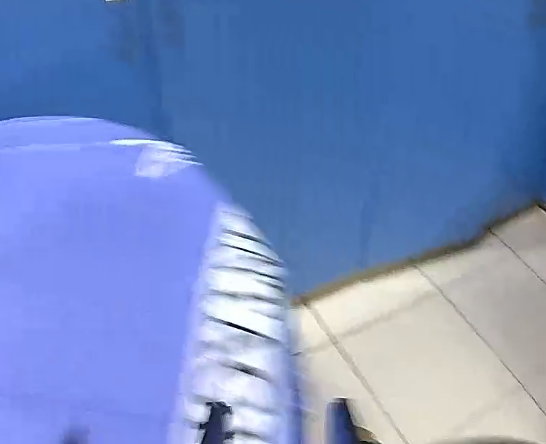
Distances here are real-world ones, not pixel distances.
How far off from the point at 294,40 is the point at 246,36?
0.07 m

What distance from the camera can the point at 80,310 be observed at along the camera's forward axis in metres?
0.21

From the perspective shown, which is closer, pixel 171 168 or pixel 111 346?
pixel 111 346

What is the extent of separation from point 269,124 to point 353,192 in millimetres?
249

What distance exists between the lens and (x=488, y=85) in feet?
2.67

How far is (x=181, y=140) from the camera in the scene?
61.2 cm

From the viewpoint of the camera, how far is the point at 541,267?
1.06 metres

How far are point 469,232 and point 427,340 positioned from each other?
0.37 m

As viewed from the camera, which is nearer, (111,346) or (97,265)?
(111,346)

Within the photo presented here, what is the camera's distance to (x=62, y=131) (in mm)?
360

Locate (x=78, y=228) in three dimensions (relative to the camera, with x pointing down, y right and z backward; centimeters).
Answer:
(0.1, -11.8, -25.6)

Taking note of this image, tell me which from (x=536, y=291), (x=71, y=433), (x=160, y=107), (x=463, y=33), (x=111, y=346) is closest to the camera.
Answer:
(x=71, y=433)

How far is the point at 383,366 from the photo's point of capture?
85.2 cm

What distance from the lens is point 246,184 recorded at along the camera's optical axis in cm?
71.3

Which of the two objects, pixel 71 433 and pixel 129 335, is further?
pixel 129 335

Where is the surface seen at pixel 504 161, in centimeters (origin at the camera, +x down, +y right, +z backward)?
(-16.9, 56.5, -100.2)

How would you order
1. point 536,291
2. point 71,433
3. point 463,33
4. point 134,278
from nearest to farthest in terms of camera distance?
point 71,433 → point 134,278 → point 463,33 → point 536,291

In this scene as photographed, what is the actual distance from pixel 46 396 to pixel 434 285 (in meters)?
0.98

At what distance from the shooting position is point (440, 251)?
43.58 inches

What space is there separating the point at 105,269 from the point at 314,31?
49.8cm

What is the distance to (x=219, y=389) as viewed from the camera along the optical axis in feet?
0.57

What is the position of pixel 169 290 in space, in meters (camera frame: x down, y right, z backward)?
(0.033, -0.051, -0.216)

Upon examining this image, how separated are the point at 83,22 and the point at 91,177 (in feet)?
0.89
